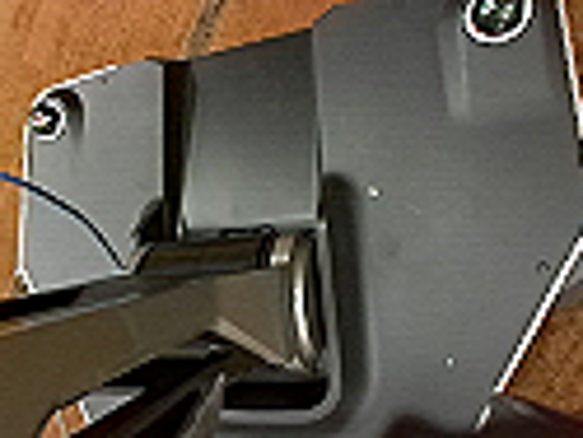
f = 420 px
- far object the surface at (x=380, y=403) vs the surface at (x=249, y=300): the surface at (x=380, y=403)
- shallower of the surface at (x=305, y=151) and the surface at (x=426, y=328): the surface at (x=426, y=328)
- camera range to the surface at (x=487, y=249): 37.5 centimeters
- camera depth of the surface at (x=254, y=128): 49.5 centimeters
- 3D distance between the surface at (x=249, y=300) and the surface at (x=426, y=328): 17.9 centimeters
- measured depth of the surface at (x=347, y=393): 38.8 centimeters
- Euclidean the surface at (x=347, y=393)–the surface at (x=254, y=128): 30.4 centimeters
